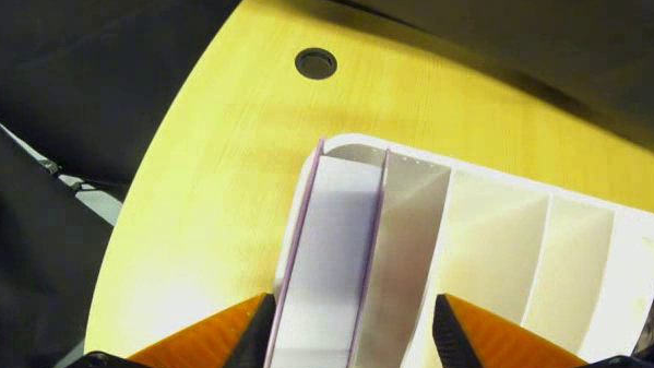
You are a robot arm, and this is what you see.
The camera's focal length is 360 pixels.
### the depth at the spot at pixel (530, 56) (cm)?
37.1

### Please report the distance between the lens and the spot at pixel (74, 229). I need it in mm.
447

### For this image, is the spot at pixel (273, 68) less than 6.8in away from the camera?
no

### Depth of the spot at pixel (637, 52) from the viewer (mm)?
263

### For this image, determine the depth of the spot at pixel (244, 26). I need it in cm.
40.5

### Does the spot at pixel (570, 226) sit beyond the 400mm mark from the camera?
no

